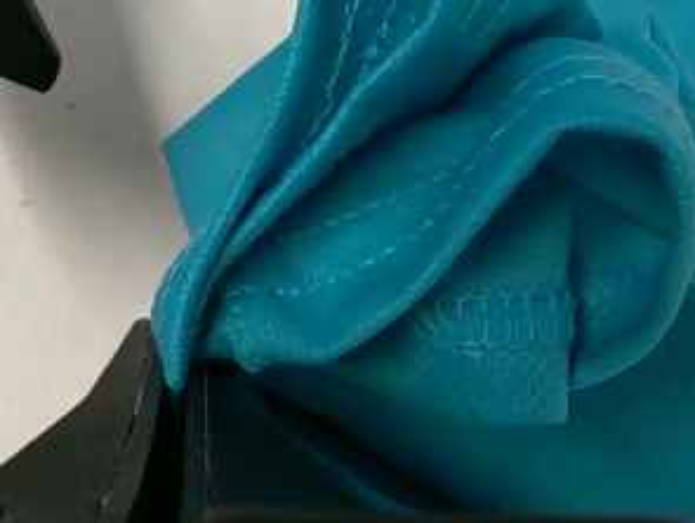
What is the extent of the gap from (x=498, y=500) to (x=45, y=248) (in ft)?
0.829

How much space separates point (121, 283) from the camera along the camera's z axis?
0.329m

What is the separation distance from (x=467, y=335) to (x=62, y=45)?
28.0cm

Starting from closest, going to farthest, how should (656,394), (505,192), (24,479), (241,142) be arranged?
(24,479), (505,192), (656,394), (241,142)

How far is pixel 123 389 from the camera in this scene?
0.354 ft

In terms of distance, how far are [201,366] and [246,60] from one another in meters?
0.206

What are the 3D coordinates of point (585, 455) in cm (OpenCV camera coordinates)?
(3.8, 3.1, 15.4)

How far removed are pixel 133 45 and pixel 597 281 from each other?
0.251 metres

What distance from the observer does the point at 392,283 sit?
0.108 metres

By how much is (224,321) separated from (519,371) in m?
0.036

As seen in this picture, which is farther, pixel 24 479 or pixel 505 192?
pixel 505 192

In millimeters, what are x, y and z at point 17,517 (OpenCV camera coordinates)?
(-26, 20, 69)

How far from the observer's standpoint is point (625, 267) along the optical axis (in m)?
0.119

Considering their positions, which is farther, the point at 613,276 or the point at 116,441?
the point at 613,276

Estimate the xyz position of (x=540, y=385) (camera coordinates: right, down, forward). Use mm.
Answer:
(23, 15, 115)

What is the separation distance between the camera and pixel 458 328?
0.114 meters

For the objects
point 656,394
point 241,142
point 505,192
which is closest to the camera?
point 505,192

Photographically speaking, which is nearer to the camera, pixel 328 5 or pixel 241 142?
pixel 328 5

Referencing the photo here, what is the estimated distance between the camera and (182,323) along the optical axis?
11.2cm

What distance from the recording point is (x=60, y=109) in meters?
0.346

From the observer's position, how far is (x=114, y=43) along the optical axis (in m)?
0.334

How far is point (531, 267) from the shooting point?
0.379 feet
